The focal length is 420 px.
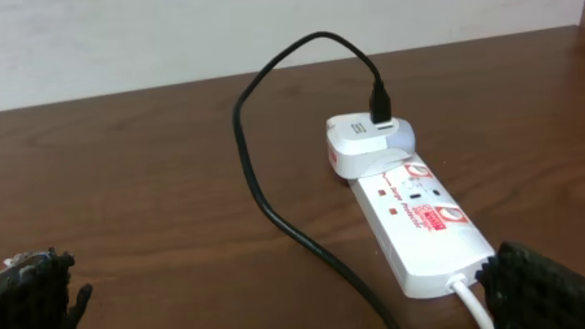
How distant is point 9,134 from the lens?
0.516m

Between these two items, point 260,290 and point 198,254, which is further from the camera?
point 198,254

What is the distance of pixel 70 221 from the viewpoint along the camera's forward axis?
370 millimetres

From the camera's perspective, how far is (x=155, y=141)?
47.2cm

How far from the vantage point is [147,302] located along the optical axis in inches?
11.61

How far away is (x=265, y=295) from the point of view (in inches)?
11.57

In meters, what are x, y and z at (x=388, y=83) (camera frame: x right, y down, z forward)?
(0.122, -0.104, 0.542)

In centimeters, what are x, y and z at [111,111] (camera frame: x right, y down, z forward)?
(-24.1, -7.1, 54.4)

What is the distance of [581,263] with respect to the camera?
0.980 ft

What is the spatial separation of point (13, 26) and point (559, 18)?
792mm

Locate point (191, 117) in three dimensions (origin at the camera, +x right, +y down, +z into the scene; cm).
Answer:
(-12.4, -5.8, 51.2)

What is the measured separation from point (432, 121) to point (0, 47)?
21.58 inches

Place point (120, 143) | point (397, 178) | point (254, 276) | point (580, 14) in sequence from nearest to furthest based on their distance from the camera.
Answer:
1. point (254, 276)
2. point (397, 178)
3. point (120, 143)
4. point (580, 14)

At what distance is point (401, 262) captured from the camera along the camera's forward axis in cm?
28.4

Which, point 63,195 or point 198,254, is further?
point 63,195

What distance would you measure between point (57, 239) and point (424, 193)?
303mm

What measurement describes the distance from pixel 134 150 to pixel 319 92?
0.772 ft

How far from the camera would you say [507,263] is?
9.0cm

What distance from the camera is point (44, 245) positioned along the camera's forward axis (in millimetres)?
348

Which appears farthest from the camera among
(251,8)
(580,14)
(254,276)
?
(580,14)

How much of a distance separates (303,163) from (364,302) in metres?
0.164

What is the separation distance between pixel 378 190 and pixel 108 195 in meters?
0.250

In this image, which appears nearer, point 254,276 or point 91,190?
point 254,276
